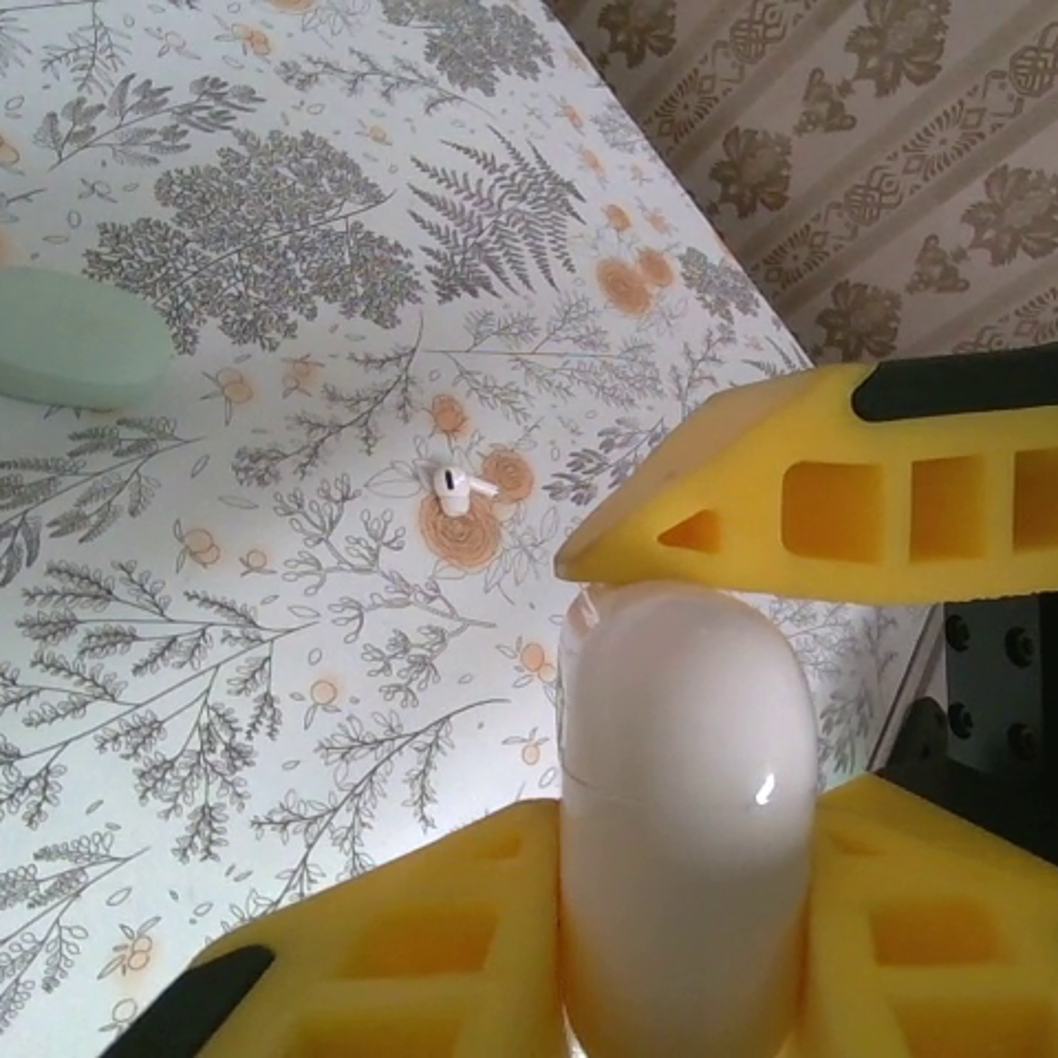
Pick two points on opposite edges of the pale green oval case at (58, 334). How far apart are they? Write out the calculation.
Real span ≈ 4.5 cm
Edge pixels: (45, 405), (71, 273)
Apparent span = √((71 − 45)² + (405 − 273)²) = 135 px
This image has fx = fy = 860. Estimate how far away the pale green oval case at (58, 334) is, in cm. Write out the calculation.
Depth = focal length × real span ÷ apparent span = 860 × 4.5 ÷ 135 = 28.7 cm
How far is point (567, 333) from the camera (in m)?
0.475
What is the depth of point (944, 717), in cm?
55.4
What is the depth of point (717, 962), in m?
0.063
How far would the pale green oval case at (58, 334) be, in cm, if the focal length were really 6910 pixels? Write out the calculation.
Depth = focal length × real span ÷ apparent span = 6910 × 4.5 ÷ 135 = 230.3 cm
